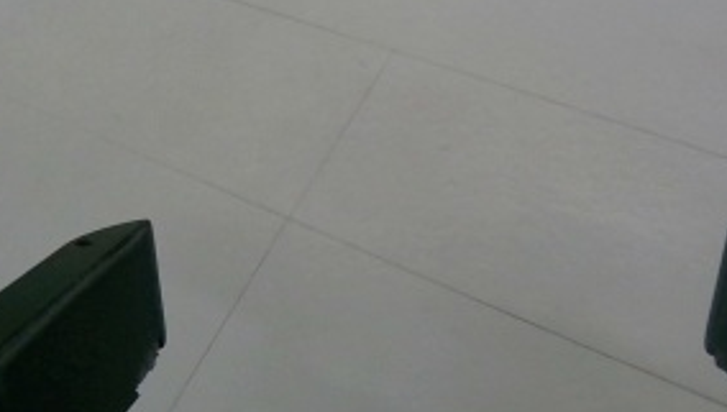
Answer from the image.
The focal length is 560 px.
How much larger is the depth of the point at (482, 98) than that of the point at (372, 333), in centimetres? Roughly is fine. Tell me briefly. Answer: About 4cm.
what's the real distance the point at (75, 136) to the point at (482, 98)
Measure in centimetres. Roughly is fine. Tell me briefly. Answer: 17cm or so.
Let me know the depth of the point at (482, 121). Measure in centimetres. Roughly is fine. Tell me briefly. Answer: Estimated at 23cm.
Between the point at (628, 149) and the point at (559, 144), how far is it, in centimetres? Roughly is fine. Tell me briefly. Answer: Looks like 3cm.
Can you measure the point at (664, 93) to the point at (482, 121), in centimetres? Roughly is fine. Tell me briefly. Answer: About 8cm apart.
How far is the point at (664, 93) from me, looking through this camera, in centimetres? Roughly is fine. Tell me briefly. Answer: Maybe 23cm.
